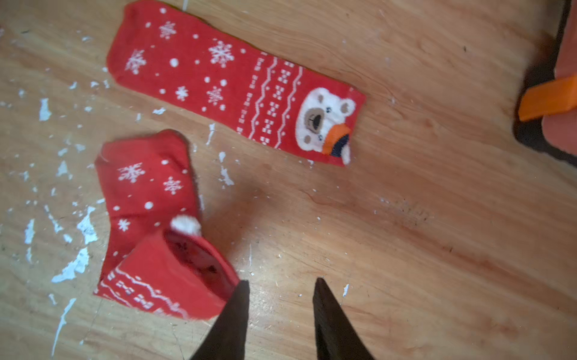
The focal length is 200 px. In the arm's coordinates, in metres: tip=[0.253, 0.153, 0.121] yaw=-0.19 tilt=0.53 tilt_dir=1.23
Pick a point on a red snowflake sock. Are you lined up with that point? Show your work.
Red snowflake sock: at (137, 174)
Going straight down, the gripper lands at: (273, 237)
Gap right in the picture: about -0.129 m
Gap up in the picture: about 0.056 m
Picture right, in the arm's axes = (cos(yaw), sin(yaw)) = (cos(-0.19), sin(-0.19)) = (0.982, -0.189)
Picture up, in the arm's axes = (-sin(yaw), cos(yaw)) = (0.189, 0.982)
Move = gap right * picture right + gap up * picture up = -0.129 * (0.982, -0.189) + 0.056 * (0.189, 0.982) = (-0.116, 0.079) m
Target = tip + move = (0.253, 0.153) + (-0.116, 0.079) = (0.137, 0.232) m
Distance to move = sqrt((-0.116)^2 + 0.079^2) = 0.140 m
Lined up (within 0.02 m)? 0.140 >= 0.02, so no
